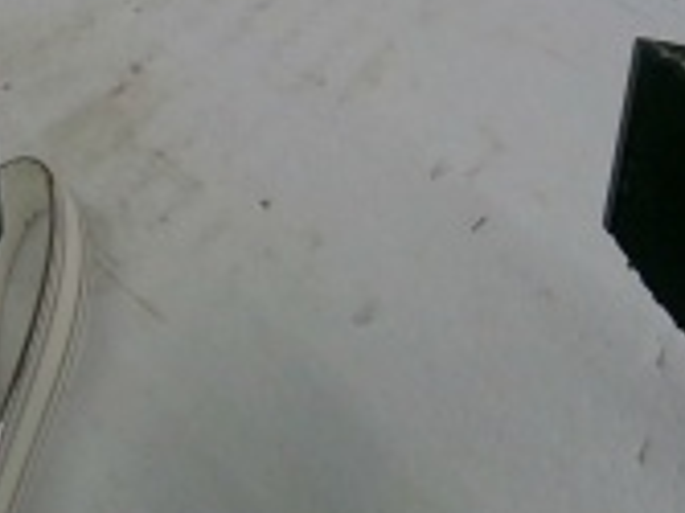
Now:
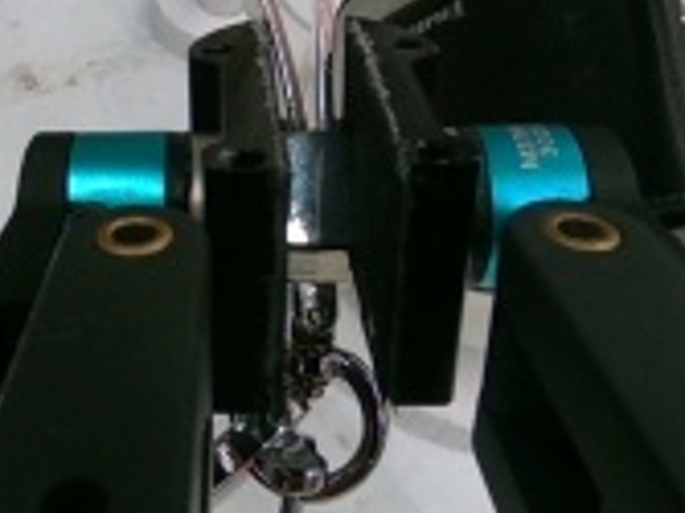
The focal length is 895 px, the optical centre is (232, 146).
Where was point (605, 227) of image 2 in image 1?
on the gripper
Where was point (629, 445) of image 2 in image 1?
on the gripper
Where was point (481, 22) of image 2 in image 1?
out of view
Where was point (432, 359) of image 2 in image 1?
on the gripper
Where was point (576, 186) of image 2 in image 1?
on the gripper
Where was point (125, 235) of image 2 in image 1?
on the gripper
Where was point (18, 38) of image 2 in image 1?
out of view
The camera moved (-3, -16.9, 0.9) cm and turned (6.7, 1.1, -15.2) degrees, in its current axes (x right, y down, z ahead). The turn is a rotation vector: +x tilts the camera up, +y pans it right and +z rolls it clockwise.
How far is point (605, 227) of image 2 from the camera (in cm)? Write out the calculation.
Same point in image 1: it moves with the camera, so can't triangulate
Depth ≈ 7.5 cm
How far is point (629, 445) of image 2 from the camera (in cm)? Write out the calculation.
Same point in image 1: it moves with the camera, so can't triangulate
Depth ≈ 5.5 cm
